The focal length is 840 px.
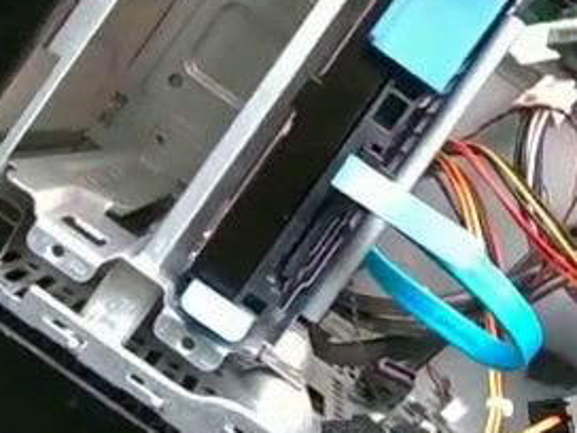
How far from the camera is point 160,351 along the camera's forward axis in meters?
0.205

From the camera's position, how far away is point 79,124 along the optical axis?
12.31 inches

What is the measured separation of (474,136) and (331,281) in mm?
158

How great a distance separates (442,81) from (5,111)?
0.096m

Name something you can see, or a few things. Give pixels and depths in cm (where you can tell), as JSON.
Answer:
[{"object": "light blue ribbon cable", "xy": [463, 274]}, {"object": "disk", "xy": [346, 149], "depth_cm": 19.3}]

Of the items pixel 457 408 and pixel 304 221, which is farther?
pixel 457 408

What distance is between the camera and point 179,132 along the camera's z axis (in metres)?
0.344

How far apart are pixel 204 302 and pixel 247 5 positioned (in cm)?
18.2

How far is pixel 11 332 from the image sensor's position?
0.181m

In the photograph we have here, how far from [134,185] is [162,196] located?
0.67 inches

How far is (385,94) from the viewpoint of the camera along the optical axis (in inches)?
7.51

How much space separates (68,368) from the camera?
0.183m

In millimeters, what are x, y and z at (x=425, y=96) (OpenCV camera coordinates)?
(31, -28, 190)

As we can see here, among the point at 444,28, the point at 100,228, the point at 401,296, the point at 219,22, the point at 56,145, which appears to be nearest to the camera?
the point at 444,28

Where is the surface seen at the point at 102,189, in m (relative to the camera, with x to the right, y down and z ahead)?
(-0.053, -0.008, 0.241)

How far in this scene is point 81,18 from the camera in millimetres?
178

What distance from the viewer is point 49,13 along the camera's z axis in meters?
0.173

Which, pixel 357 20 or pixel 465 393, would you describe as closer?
pixel 357 20
